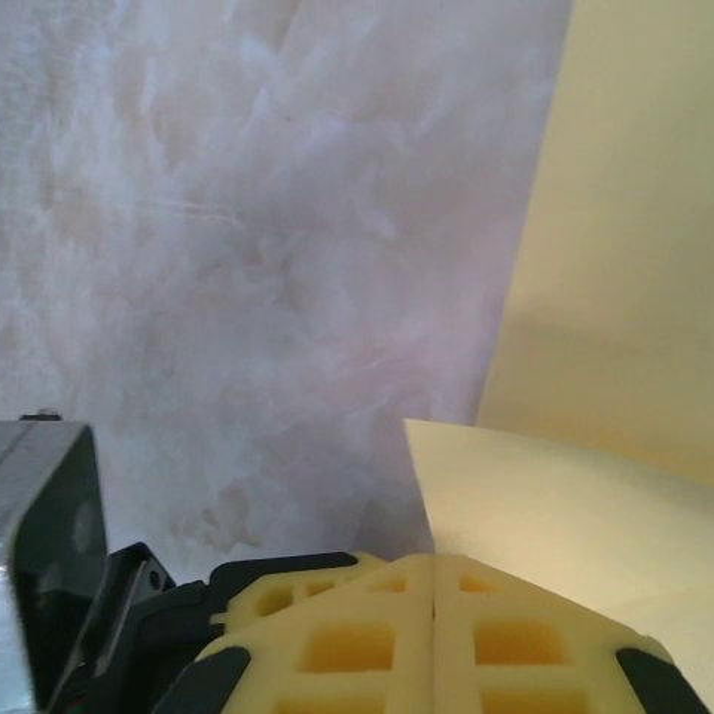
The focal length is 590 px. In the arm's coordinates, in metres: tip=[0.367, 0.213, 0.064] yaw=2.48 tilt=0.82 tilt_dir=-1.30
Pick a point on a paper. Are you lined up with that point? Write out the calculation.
Paper: pixel (705, 320)
Going straight down, the gripper lands at: (588, 516)
Error right in the image ≈ 0.025 m
Error up in the image ≈ 0.044 m
Image right, in the arm's axes = (cos(yaw), sin(yaw)) = (cos(2.48), sin(2.48)) = (-0.789, 0.614)
Image up, in the arm's axes = (-sin(yaw), cos(yaw)) = (-0.614, -0.789)
Move = error right · image right + error up · image up = 0.025 · (-0.789, 0.614) + 0.044 · (-0.614, -0.789) = (-0.047, -0.019) m
New position = tip + move = (0.367, 0.213) + (-0.047, -0.019) = (0.320, 0.194) m
Length of the move = √((-0.047)² + (-0.019)²) = 0.051 m
Lined up (within 0.02 m)? 0.051 ≥ 0.02, so no
